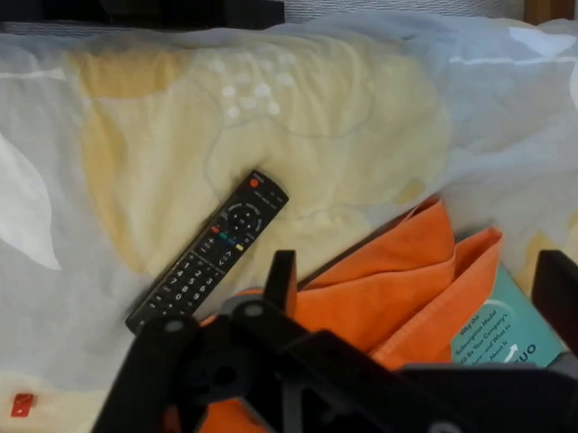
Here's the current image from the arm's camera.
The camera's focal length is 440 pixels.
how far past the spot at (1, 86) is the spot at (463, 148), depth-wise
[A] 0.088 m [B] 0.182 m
A
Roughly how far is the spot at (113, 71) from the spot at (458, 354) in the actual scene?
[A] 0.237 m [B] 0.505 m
B
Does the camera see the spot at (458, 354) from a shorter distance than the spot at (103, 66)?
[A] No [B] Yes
A
